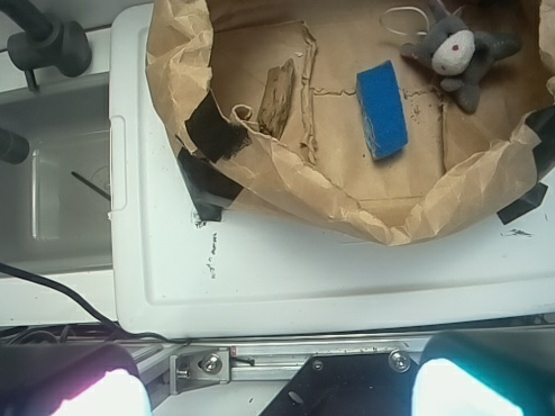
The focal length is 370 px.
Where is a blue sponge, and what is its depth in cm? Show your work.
Position in the image: (381, 108)
Opposite edges: (373, 68), (391, 155)
Apparent size = √((391 − 373)² + (155 − 68)²) = 89 px
Real size ≈ 6.8 cm
Distance from the camera = focal length × real size ÷ apparent size = 370 × 6.8 ÷ 89 = 28.3 cm
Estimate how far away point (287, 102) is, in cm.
28.6
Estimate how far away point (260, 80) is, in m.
0.298
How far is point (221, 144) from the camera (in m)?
0.182
